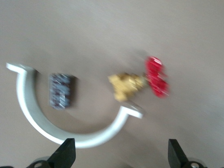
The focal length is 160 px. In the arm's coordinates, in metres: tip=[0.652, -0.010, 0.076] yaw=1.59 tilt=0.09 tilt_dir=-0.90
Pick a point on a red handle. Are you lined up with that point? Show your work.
Red handle: pixel (156, 76)
Going straight down, the gripper lands at: (128, 120)
Error right in the image ~ 0.038 m
Error up in the image ~ 0.070 m
Image right, in the arm's axes = (cos(yaw), sin(yaw)) = (cos(1.59), sin(1.59)) = (-0.019, 1.000)
Image up, in the arm's axes = (-sin(yaw), cos(yaw)) = (-1.000, -0.019)
Move = error right * image right + error up * image up = 0.038 * (-0.019, 1.000) + 0.070 * (-1.000, -0.019) = (-0.071, 0.037) m
Goal = tip + move = (0.652, -0.010) + (-0.071, 0.037) = (0.581, 0.027) m
Distance to move = sqrt((-0.071)**2 + 0.037**2) = 0.080 m
Lined up (within 0.02 m)? 0.080 >= 0.02, so no
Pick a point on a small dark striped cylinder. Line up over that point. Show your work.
Small dark striped cylinder: pixel (61, 90)
Going straight down, the gripper lands at: (128, 120)
Error right in the image ~ -0.091 m
Error up in the image ~ 0.053 m
Image right, in the arm's axes = (cos(yaw), sin(yaw)) = (cos(1.59), sin(1.59)) = (-0.019, 1.000)
Image up, in the arm's axes = (-sin(yaw), cos(yaw)) = (-1.000, -0.019)
Move = error right * image right + error up * image up = -0.091 * (-0.019, 1.000) + 0.053 * (-1.000, -0.019) = (-0.051, -0.092) m
Goal = tip + move = (0.652, -0.010) + (-0.051, -0.092) = (0.601, -0.102) m
Distance to move = sqrt((-0.051)**2 + (-0.092)**2) = 0.105 m
Already lined up (within 0.02 m)? 0.105 >= 0.02, so no
